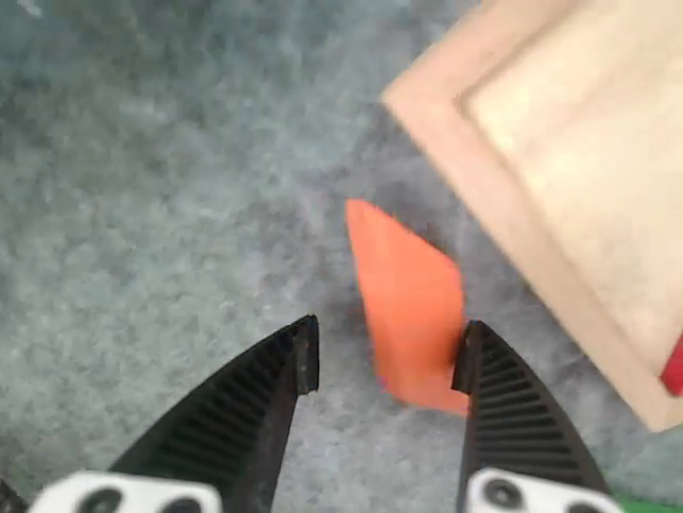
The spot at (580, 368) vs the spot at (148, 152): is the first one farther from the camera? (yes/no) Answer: yes
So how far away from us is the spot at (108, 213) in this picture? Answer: roughly 4.6 in
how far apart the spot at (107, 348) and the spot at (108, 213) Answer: roughly 1.6 in
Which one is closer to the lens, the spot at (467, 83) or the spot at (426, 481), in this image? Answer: the spot at (467, 83)
